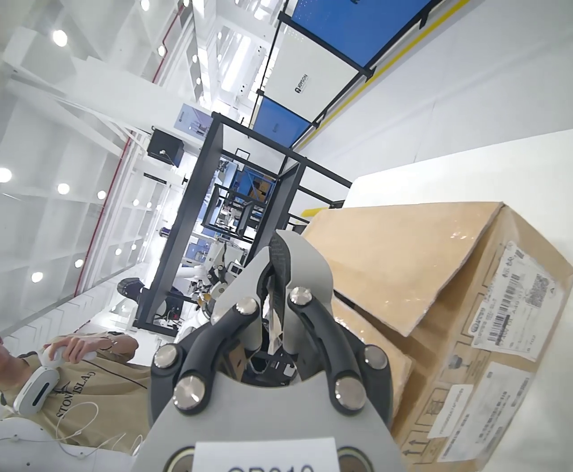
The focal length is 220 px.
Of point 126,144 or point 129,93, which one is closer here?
point 129,93

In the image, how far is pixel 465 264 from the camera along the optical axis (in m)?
0.155

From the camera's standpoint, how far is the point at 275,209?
1028mm

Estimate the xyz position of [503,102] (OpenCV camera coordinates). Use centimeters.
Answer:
(100.6, -61.9, 89.5)

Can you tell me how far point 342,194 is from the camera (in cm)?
195.5

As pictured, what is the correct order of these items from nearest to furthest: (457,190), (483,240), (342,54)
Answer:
(483,240) < (457,190) < (342,54)

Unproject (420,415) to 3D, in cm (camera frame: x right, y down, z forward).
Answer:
(10.4, 13.5, 15.8)

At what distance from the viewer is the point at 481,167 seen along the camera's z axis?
32.0 centimetres

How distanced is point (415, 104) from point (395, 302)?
1.847 m

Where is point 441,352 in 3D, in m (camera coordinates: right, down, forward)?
(0.115, 0.084, 0.154)

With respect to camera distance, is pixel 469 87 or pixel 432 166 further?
pixel 469 87

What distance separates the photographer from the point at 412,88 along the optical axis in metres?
1.588

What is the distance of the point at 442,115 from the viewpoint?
3.986 ft

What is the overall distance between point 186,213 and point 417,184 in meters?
0.710

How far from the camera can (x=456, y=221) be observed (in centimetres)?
16.7

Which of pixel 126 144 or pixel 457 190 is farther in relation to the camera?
pixel 126 144

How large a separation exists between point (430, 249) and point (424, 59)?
220.4cm

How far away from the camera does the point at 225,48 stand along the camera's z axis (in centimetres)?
470.7

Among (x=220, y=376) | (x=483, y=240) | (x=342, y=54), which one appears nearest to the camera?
(x=220, y=376)

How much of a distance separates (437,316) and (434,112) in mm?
1616

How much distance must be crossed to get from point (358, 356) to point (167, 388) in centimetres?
6.1

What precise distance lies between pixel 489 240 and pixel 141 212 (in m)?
6.540

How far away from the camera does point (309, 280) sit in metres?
0.100
